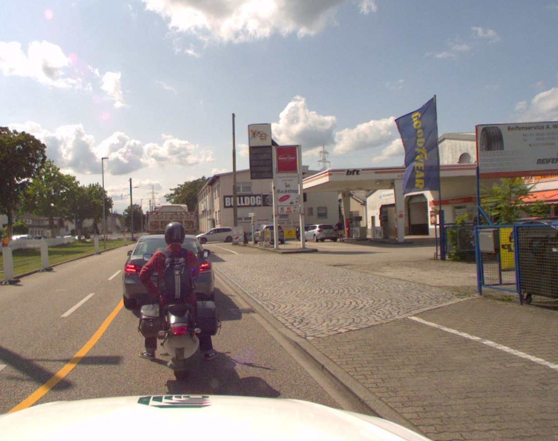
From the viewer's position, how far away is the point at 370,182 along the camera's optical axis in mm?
34382

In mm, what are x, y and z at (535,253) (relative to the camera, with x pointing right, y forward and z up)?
(3932, 8328, -531)

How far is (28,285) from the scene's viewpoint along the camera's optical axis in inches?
464

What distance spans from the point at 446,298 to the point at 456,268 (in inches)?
256

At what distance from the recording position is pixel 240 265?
685 inches

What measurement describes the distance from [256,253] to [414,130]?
9781 mm

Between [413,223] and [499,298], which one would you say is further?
[413,223]

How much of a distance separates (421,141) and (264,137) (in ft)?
32.3

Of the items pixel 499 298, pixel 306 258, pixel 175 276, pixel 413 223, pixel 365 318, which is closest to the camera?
pixel 175 276

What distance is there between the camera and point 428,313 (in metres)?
7.73

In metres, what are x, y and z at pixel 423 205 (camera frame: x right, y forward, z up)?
(12.99, 46.94, 1.34)

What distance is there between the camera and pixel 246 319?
755 cm

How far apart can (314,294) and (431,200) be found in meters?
34.5

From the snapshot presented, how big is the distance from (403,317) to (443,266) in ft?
29.2

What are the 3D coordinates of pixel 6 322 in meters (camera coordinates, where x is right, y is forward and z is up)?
(-4.77, 6.75, -1.78)

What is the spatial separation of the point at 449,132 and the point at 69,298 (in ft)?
118

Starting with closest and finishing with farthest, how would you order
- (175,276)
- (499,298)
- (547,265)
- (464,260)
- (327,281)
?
(175,276) → (547,265) → (499,298) → (327,281) → (464,260)

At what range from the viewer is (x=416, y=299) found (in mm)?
9040

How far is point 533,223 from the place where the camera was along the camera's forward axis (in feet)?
27.9

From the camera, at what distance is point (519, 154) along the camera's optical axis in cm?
971

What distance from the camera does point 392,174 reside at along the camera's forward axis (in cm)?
3113

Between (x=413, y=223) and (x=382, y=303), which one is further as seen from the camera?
(x=413, y=223)

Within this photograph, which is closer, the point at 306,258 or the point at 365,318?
the point at 365,318
